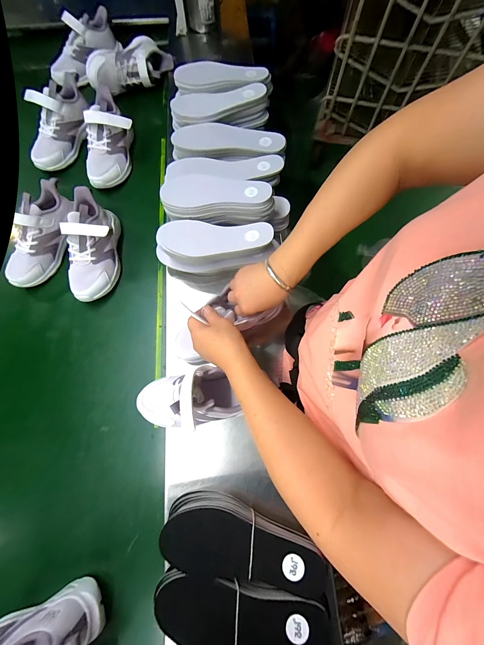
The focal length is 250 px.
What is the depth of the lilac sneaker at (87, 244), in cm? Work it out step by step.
Edge pixels: (79, 186), (96, 300)
Physical size across the view ~ 22.3 cm
Size in the image = sqrt((96 - 79)**2 + (300 - 186)**2) = 115 px
Distance = focal length * physical size / size in the image = 250 * 22.3 / 115 = 48.5 cm
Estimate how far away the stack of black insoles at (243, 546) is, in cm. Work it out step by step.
Edge pixels: (160, 533), (328, 570)
Physical size across the view ~ 23.6 cm
Size in the image = sqrt((328 - 160)**2 + (570 - 533)**2) = 172 px
Distance = focal length * physical size / size in the image = 250 * 23.6 / 172 = 34.3 cm
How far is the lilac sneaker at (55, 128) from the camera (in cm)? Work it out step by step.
Edge pixels: (50, 80), (61, 170)
Physical size across the view ~ 21.0 cm
Size in the image = sqrt((61 - 50)**2 + (170 - 80)**2) = 91 px
Distance = focal length * physical size / size in the image = 250 * 21.0 / 91 = 57.7 cm
